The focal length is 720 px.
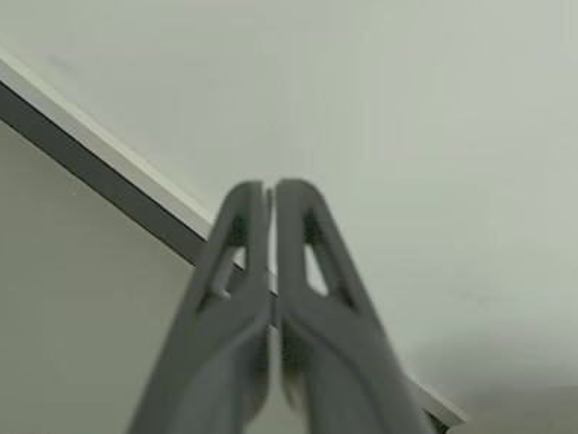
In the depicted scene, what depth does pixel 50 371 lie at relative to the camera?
63.0 centimetres

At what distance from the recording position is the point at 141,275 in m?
0.771

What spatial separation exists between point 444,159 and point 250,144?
19.3cm

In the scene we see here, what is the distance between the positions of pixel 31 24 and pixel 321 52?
11.08 inches

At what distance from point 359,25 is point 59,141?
34.1cm

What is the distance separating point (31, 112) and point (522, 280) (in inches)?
21.73

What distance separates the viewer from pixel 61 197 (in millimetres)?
740

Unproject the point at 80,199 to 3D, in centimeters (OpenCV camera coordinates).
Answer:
(-22.4, -1.9, 75.9)

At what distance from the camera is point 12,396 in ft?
1.941

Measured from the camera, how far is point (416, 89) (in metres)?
0.663

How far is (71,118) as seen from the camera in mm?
725

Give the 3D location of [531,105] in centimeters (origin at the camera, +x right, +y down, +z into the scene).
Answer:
(22.0, -10.3, 65.9)

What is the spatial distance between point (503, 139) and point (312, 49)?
7.95 inches

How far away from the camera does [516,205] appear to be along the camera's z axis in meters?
0.733

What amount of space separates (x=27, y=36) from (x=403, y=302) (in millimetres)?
501

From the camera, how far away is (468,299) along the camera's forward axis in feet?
2.705

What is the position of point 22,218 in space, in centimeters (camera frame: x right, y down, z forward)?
(-26.1, 0.1, 69.1)

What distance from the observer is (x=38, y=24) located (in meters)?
0.667
